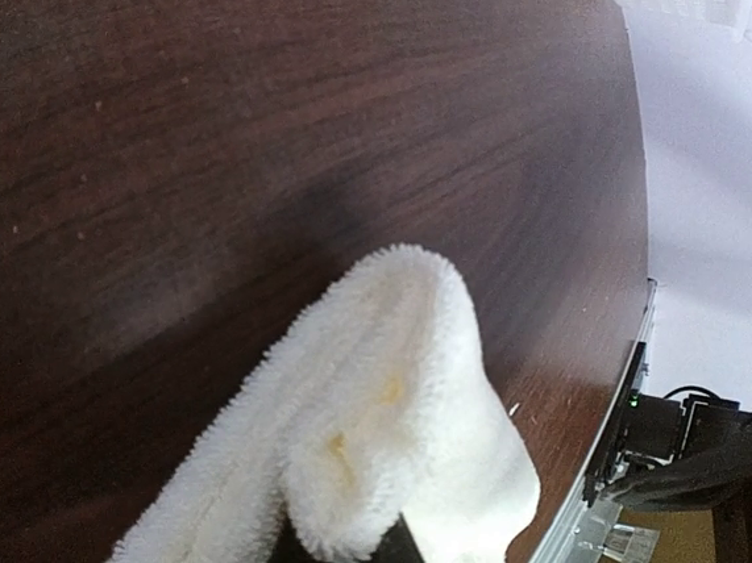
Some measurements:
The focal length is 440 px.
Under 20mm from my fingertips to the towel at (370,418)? No
